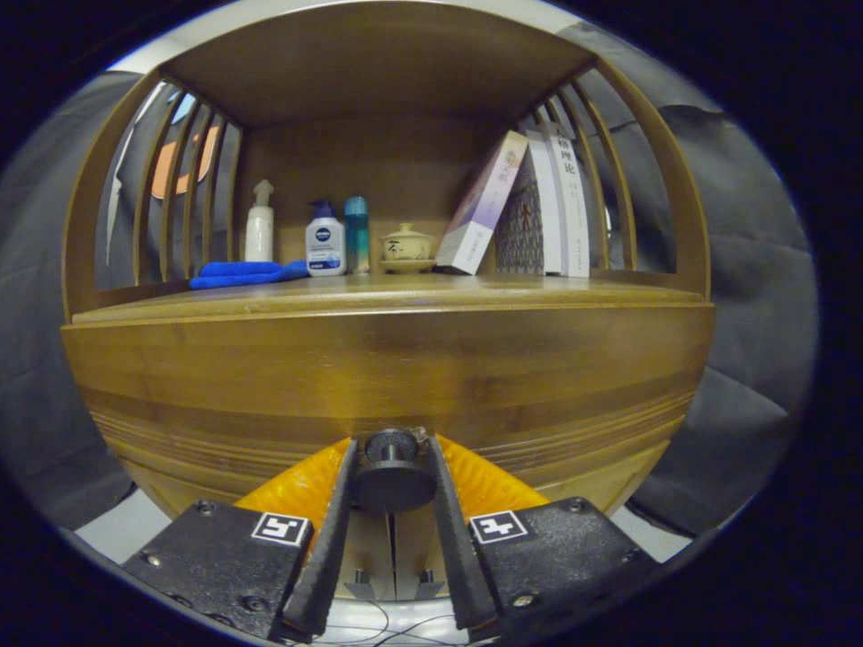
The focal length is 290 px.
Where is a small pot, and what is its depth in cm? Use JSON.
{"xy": [407, 243], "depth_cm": 38.1}
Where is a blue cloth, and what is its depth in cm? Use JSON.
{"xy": [224, 275], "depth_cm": 31.8}
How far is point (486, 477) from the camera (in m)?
0.096
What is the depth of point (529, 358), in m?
0.132
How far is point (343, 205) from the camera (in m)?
0.438
